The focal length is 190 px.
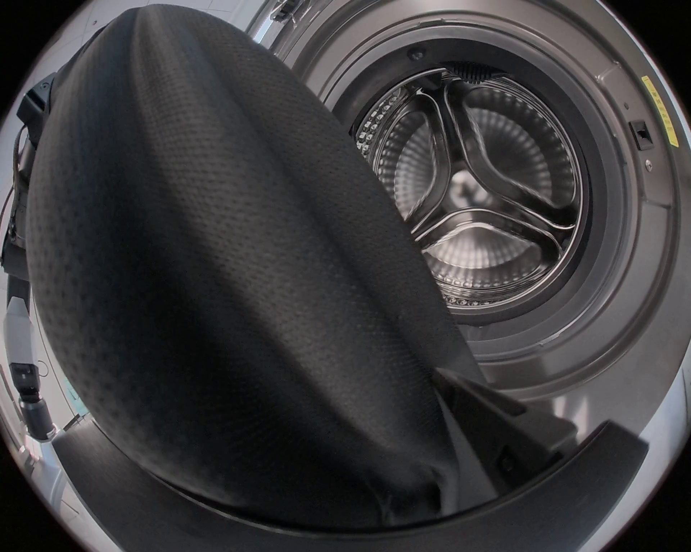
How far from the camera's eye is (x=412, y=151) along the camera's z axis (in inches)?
15.49

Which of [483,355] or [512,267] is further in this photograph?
[512,267]

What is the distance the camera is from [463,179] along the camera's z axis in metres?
0.327

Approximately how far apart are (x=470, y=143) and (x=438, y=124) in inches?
3.37

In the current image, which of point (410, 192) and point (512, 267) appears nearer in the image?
point (512, 267)

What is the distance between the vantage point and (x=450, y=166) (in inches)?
12.95

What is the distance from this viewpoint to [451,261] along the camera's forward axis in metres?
0.426

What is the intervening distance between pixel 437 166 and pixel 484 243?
203 millimetres

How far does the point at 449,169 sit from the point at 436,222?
4.96 inches

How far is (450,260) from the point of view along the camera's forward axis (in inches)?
16.86

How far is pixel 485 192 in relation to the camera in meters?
0.309

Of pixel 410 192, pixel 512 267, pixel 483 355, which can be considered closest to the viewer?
pixel 483 355

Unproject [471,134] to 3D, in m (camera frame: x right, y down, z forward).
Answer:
(0.255, -0.287, 0.281)

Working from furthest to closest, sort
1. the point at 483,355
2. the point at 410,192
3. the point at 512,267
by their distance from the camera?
the point at 410,192, the point at 512,267, the point at 483,355

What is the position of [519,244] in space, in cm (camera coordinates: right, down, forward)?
(36.8, -6.4, 30.9)

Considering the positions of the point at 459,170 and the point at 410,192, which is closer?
the point at 459,170

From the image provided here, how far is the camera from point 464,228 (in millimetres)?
377

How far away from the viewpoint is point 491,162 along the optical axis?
0.921ft

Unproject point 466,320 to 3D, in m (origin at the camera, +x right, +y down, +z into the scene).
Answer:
(0.156, 0.060, 0.216)

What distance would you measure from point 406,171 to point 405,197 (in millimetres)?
68

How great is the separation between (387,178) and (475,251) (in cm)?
28.8

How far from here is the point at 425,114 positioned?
331mm

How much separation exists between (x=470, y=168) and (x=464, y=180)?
0.028 metres
